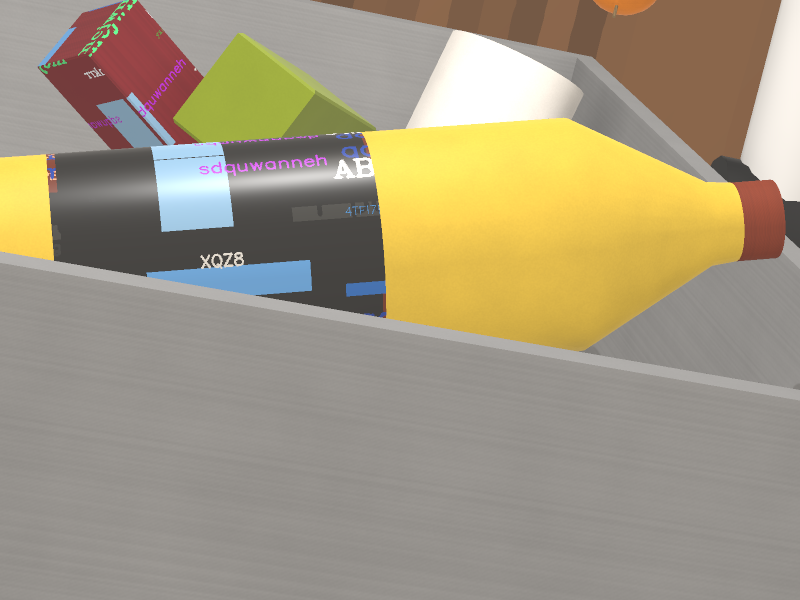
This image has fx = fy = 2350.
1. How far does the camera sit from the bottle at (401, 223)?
~32.7 inches
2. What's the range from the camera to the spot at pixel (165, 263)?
~32.2 inches
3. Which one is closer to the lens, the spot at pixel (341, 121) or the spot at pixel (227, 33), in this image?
The spot at pixel (341, 121)
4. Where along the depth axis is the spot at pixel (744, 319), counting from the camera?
~39.1 inches
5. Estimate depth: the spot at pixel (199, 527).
~29.2 inches
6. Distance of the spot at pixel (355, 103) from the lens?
~51.8 inches
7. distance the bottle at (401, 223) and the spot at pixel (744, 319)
~8.7 inches
